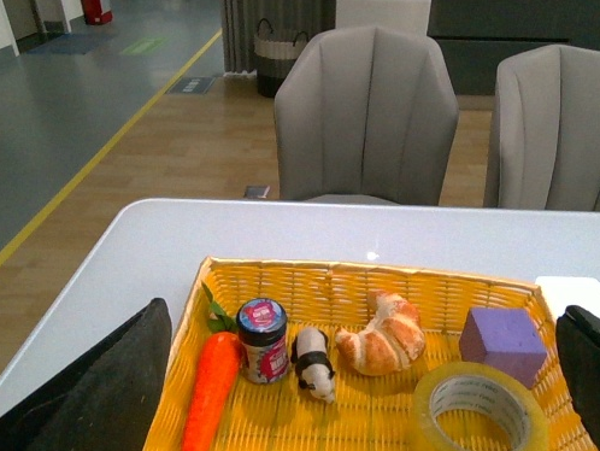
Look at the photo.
real distance the point at [351, 188] to the point at [293, 292] (millimeters) ... 718
the point at [106, 413] z-depth (millimeters) ... 77
the point at [134, 344] distance from viewpoint (millimeters) ... 85
measured depth of the point at [293, 292] (millimeters) ... 547
Euclidean distance the point at [572, 94] to the point at [389, 340] (millimeters) ... 844
the point at [389, 340] distance to camera (millimeters) ... 476
the point at [572, 94] range from camera (millimeters) ... 1020
nearest to cam (the point at [351, 188]|the point at [550, 356]) ... point at [550, 356]
